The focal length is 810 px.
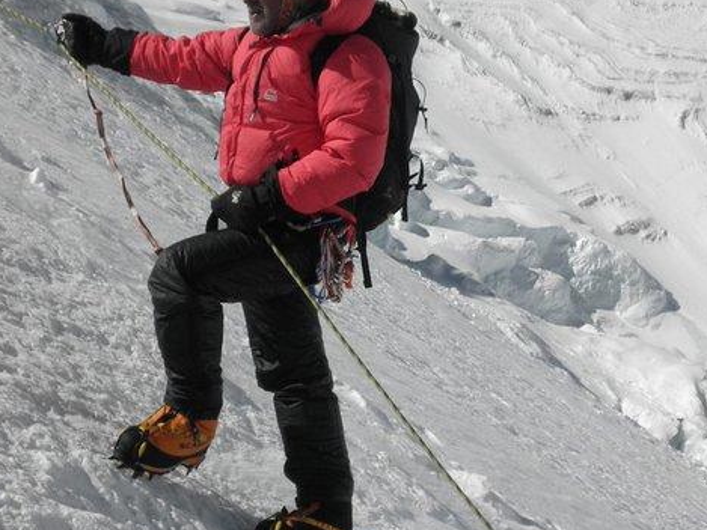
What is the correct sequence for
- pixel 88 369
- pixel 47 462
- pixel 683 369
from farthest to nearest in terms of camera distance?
pixel 683 369
pixel 88 369
pixel 47 462

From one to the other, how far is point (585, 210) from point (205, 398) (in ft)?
150

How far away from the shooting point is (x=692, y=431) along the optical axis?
2280 cm

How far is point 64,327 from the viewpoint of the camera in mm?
3463

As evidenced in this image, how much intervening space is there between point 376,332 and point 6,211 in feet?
15.5

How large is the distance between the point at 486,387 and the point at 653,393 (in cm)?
2069

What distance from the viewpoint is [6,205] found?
446 centimetres

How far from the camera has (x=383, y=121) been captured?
253 centimetres

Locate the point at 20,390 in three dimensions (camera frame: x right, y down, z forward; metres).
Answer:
(-1.11, 0.42, 2.74)

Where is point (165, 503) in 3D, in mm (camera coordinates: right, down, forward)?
(-591, 751, 2580)

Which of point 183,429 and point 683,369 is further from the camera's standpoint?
point 683,369

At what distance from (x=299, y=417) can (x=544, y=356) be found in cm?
1549

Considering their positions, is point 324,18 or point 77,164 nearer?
point 324,18

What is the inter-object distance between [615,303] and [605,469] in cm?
2893

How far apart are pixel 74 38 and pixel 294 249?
1277 mm

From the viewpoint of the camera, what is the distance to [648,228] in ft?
153

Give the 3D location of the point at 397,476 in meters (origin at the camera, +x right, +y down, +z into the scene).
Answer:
(0.22, 1.08, 4.13)

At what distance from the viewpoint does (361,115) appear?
8.15 feet

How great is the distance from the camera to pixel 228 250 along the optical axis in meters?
2.63

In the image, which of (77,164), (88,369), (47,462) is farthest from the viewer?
(77,164)

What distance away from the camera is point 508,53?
178ft

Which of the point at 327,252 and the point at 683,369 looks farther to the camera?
the point at 683,369

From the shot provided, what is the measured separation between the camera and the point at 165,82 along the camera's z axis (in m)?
3.35
